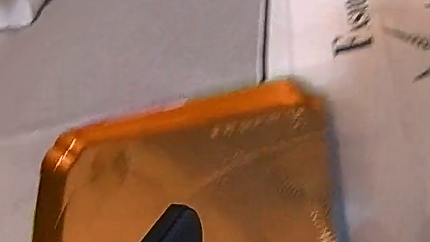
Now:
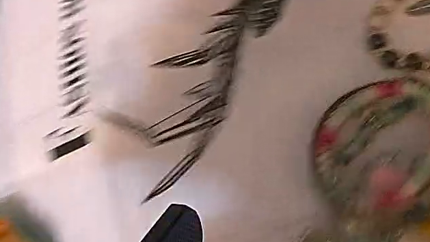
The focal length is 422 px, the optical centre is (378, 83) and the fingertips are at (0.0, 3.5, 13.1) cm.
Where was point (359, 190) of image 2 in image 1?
out of view
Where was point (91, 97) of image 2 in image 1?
[373, 19]
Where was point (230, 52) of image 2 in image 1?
out of view
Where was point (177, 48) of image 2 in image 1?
out of view
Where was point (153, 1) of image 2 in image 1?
out of view
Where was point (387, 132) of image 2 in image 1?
out of view
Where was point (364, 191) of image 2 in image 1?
out of view
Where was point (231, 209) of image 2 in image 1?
out of view
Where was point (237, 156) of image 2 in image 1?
out of view
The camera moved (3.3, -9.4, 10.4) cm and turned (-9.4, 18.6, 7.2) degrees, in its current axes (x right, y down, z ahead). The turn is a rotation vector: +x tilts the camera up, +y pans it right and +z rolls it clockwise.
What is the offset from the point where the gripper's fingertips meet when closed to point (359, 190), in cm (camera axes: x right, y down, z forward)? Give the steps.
Same point in image 1: out of view, so can't triangulate
Estimated depth ~ 16.3 cm
Right of the camera = (x - centre x) * depth / focal length = (359 - 378) * 16.3 / 422 = -0.7 cm
Down from the camera = (y - centre y) * depth / focal length = (190 - 83) * 16.3 / 422 = 4.1 cm
From the fingertips = (right, down, depth) - fingertips = (-0.7, 4.1, 16.3) - (0.0, 3.5, 13.1) = (-0.7, 0.6, 3.2) cm
Between the fingers? no
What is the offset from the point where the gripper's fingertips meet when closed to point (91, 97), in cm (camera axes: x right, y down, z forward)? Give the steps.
Same point in image 1: (373, 19)
Lens distortion: large, but it has little effect on this depth
Without the rotation = (373, 19) rotated by (9.4, -18.6, -7.2) degrees = (213, -51)
Shift in y = -51 - 97 = -148 px
Pixels from centre = -51 - 83 = -134 px
Depth = (focal length * move down - pixels from centre * move ahead) / shift = (422 * (-9.4) - (-134) * 10.4) / (-148) = (-3966.8 - (-1393.6)) / (-148) = -2573.2 / (-148) = 17.4 cm
Right of the camera ~ -14.2 cm
Down from the camera ~ 0.7 cm
From the fingertips = (right, down, depth) - fingertips = (-14.2, 0.7, 17.4) - (0.0, 3.5, 13.1) = (-14.2, -2.8, 4.3) cm
Between the fingers? no
